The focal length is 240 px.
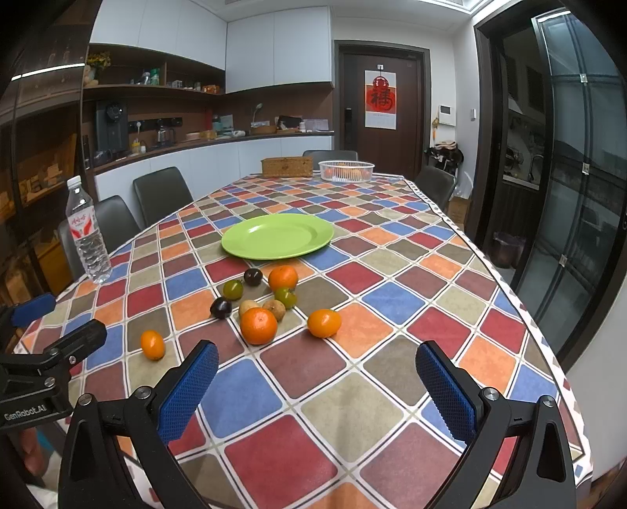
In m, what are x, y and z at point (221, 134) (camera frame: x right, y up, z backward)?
(-0.995, 1.422, -2.099)

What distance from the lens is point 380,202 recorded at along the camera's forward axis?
71.2 centimetres

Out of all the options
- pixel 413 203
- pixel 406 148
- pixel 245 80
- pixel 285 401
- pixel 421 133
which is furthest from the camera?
pixel 406 148

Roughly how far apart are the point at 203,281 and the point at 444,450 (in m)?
0.377

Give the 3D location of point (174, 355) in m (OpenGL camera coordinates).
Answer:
(-0.159, -0.095, -0.223)

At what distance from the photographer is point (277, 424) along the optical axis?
0.550 feet

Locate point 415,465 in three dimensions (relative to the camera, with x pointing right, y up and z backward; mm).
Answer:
(76, -151, -129)

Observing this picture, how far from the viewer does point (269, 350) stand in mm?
239

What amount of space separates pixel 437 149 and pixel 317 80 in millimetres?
1257

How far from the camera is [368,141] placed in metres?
2.251

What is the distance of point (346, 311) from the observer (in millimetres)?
293

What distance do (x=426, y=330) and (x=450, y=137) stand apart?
2.482m

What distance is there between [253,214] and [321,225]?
0.226 m

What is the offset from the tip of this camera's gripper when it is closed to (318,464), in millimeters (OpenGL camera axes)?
(-1, -109, -9)

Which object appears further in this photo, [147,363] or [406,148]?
[406,148]

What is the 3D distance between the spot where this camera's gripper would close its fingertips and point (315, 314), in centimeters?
12.5

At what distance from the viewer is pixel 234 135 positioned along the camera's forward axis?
2.013m

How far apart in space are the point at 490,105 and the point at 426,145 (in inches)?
34.39

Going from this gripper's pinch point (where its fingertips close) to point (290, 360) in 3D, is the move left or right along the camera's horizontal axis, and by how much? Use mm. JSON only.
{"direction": "left", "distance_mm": 27}

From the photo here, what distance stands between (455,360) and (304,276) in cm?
23.7

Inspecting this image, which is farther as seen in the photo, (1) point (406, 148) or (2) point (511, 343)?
(1) point (406, 148)

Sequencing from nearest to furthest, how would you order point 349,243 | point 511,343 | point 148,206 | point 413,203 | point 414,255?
point 511,343 < point 414,255 < point 349,243 < point 413,203 < point 148,206

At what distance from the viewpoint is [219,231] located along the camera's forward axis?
52.6 cm

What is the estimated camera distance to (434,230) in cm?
52.4

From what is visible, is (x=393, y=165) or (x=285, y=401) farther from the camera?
(x=393, y=165)

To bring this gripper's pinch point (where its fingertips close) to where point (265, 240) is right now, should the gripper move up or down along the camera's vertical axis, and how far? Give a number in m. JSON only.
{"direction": "up", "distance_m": 0.095}

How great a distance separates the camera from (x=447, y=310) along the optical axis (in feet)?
0.938
